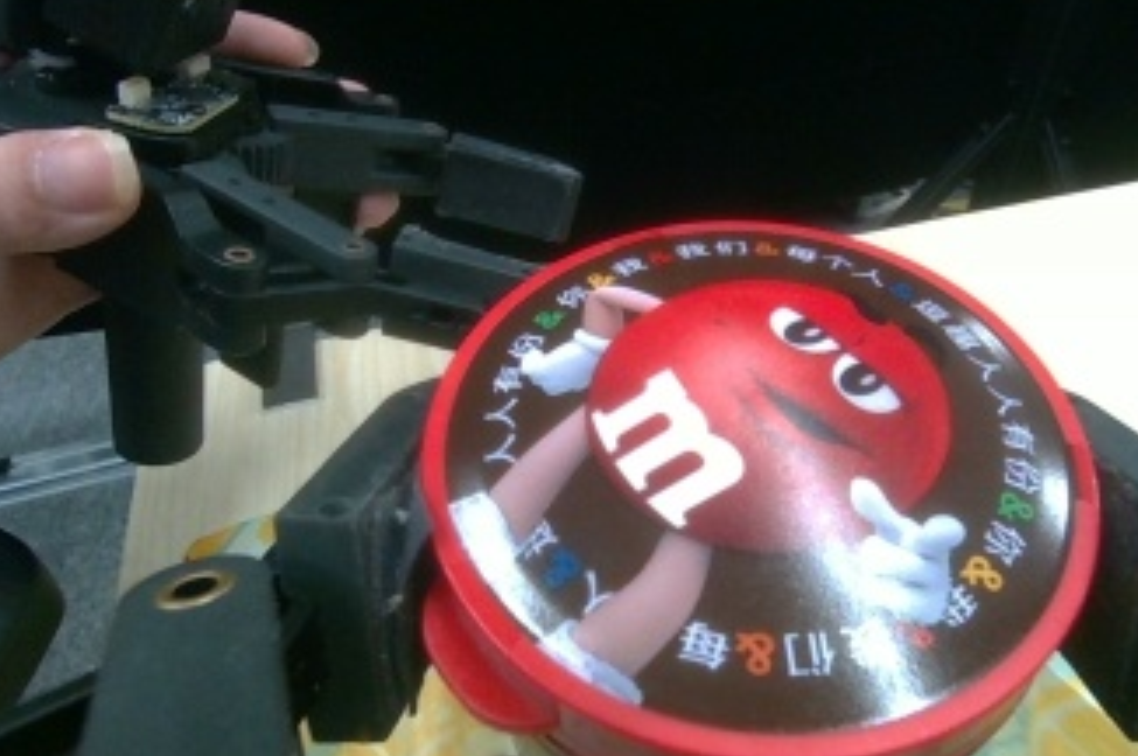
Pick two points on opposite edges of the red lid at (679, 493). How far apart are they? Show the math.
Real size ≈ 6.5 cm
Opposite edges: (428, 493), (1094, 493)
Apparent size = 1094 − 428 = 666 px
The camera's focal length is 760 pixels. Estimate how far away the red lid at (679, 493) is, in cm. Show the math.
Distance = focal length × real size ÷ apparent size = 760 × 6.5 ÷ 666 = 7.4 cm
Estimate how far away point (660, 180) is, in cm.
114.9
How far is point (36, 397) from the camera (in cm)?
127.5
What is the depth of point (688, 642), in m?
0.064
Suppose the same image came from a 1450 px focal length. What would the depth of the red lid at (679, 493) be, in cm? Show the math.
Distance = focal length × real size ÷ apparent size = 1450 × 6.5 ÷ 666 = 14.2 cm
